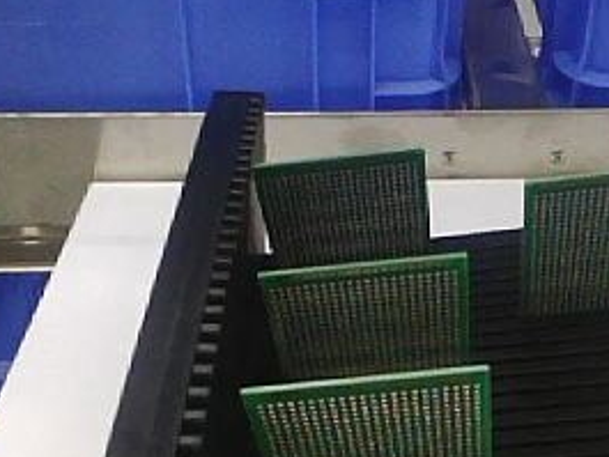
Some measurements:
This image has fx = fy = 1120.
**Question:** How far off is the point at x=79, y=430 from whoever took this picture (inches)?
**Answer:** 16.2in

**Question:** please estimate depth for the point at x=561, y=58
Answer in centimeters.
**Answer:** 59.1cm

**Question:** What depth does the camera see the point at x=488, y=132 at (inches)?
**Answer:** 22.8in

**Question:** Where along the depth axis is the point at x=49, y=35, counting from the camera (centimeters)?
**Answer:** 56.5cm

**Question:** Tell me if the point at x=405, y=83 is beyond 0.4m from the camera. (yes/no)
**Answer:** Yes

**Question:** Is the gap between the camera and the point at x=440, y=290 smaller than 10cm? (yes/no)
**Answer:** No

